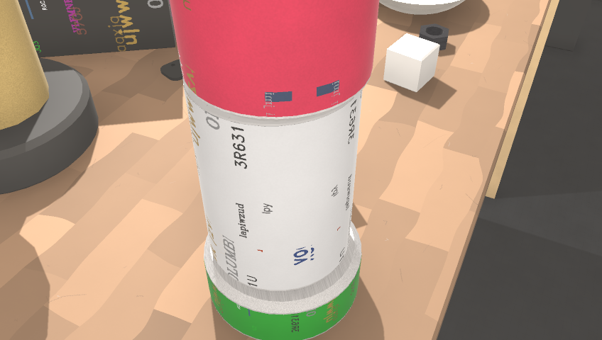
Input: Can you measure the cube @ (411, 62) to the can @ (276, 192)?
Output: Somewhere around 0.263 m.
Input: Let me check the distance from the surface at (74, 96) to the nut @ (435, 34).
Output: I get 0.323 m.
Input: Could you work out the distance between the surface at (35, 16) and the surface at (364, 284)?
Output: It's about 0.366 m.
